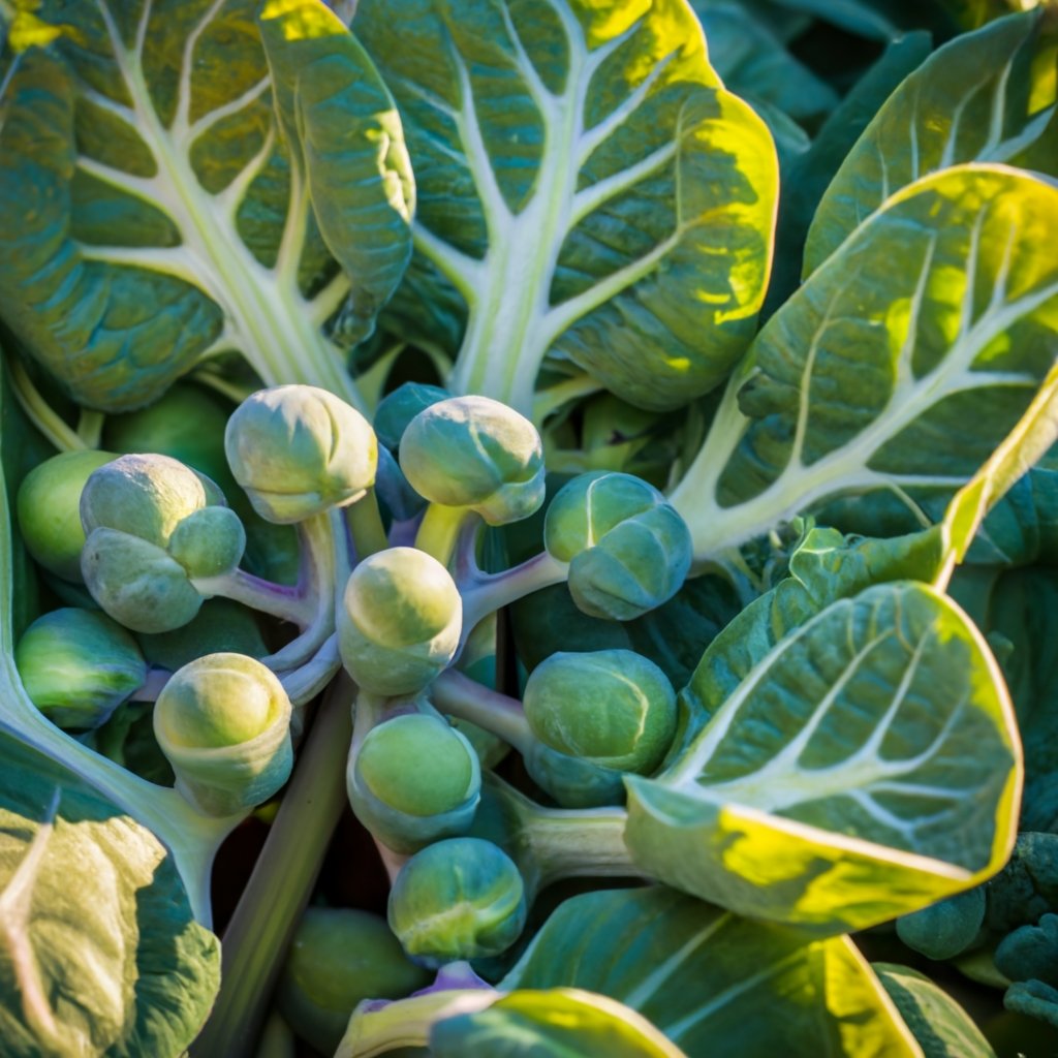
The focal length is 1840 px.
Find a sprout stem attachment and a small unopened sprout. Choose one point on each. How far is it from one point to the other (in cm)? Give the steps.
Sprout stem attachment: pixel (503, 585), depth ≈ 44.7 cm
Small unopened sprout: pixel (155, 539), depth ≈ 41.3 cm
Offset in the image plane ≈ 7.9 cm
Depth offset = 44.7 - 41.3 = 3.4 cm
Distance = √(offset in the image plane² + depth offset²) = √(7.9² + 3.4²) = 8.6 cm
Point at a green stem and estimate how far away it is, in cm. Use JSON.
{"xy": [483, 708], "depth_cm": 43.6}
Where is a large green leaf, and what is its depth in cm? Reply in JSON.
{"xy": [844, 770], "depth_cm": 38.7}
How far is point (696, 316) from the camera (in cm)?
46.6
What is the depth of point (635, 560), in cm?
42.9
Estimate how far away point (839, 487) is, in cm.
46.1
